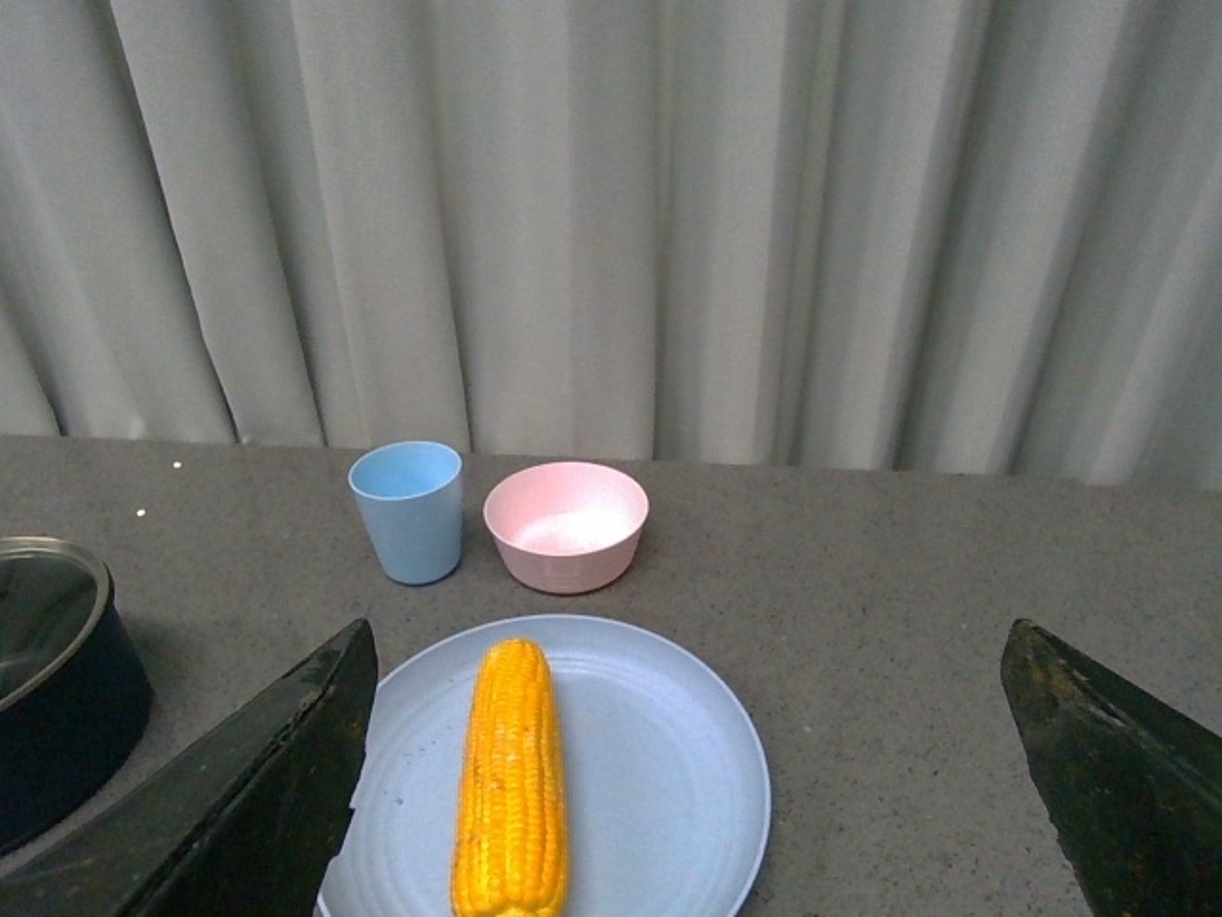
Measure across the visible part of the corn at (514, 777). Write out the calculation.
Physical span ≈ 4.8 cm
Opposite edges: (463, 777), (564, 777)
Apparent span = 564 - 463 = 101 px
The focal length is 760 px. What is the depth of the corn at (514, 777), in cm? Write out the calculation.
Depth = focal length * physical span / apparent span = 760 * 4.8 / 101 = 36.1 cm
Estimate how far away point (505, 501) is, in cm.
57.6
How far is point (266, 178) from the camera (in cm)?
61.0
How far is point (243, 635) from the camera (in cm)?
50.6
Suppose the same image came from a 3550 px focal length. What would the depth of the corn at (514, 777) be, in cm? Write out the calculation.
Depth = focal length * physical span / apparent span = 3550 * 4.8 / 101 = 168.7 cm
